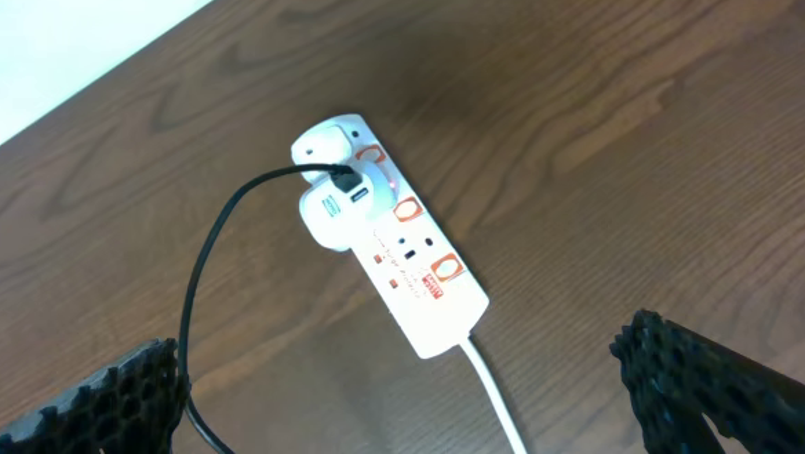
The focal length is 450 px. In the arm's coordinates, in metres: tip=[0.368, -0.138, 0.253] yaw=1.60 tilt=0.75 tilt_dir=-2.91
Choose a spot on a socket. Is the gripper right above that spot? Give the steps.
Socket: pixel (394, 255)
Spot straight below the gripper: (446, 349)
Error right in the picture ~ -0.037 m
Error up in the picture ~ 0.068 m
Picture right, in the arm's axes = (cos(yaw), sin(yaw)) = (cos(1.60), sin(1.60)) = (-0.029, 1.000)
Picture up, in the arm's axes = (-sin(yaw), cos(yaw)) = (-1.000, -0.029)
Move = error right * picture right + error up * picture up = -0.037 * (-0.029, 1.000) + 0.068 * (-1.000, -0.029) = (-0.067, -0.039) m
Goal = tip + move = (0.368, -0.138) + (-0.067, -0.039) = (0.301, -0.177) m
Length of the move = sqrt((-0.067)**2 + (-0.039)**2) = 0.078 m
Lined up (within 0.02 m)? 0.078 >= 0.02, so no
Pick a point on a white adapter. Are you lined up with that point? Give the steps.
White adapter: pixel (330, 209)
Spot straight below the gripper: (446, 349)
Error right in the picture ~ -0.079 m
Error up in the picture ~ 0.097 m
Picture right, in the arm's axes = (cos(yaw), sin(yaw)) = (cos(1.60), sin(1.60)) = (-0.029, 1.000)
Picture up, in the arm's axes = (-sin(yaw), cos(yaw)) = (-1.000, -0.029)
Move = error right * picture right + error up * picture up = -0.079 * (-0.029, 1.000) + 0.097 * (-1.000, -0.029) = (-0.095, -0.082) m
Goal = tip + move = (0.368, -0.138) + (-0.095, -0.082) = (0.273, -0.220) m
Length of the move = sqrt((-0.095)**2 + (-0.082)**2) = 0.125 m
Lined up (within 0.02 m)? 0.125 >= 0.02, so no
